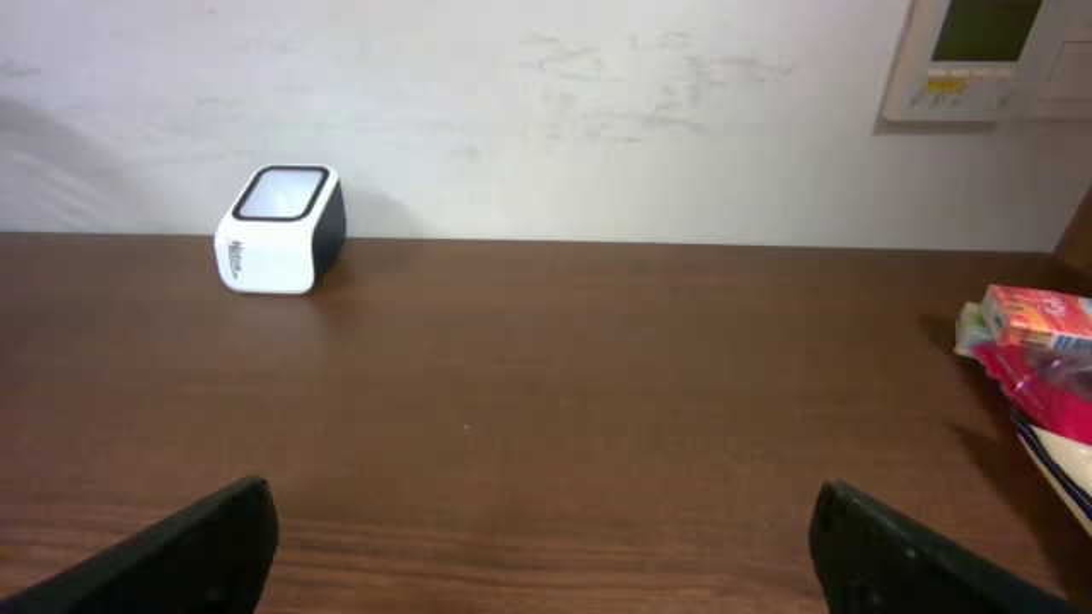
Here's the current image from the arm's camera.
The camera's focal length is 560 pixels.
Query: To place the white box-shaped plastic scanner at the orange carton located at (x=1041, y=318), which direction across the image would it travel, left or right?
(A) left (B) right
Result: (B) right
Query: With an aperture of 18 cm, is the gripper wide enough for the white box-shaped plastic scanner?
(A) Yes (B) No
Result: (A) Yes
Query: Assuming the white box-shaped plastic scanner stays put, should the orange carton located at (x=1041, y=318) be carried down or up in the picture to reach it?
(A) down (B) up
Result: (B) up
